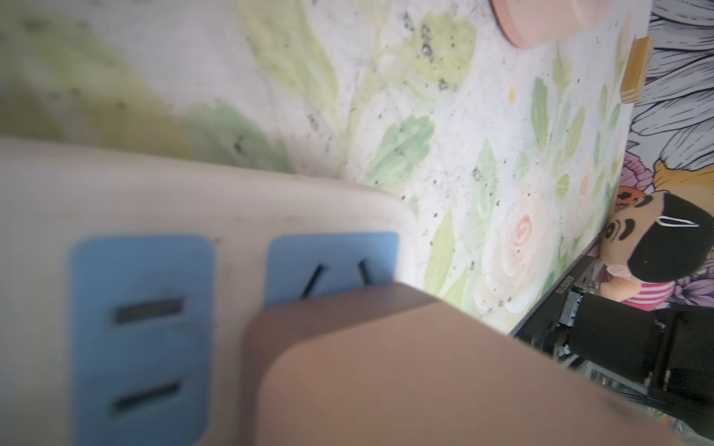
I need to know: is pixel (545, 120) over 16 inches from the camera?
no
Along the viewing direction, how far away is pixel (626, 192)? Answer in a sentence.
Its depth is about 17.3 inches.
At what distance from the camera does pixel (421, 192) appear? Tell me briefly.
4.4 inches, roughly.
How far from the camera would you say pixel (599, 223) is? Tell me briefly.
Maybe 13.6 inches.
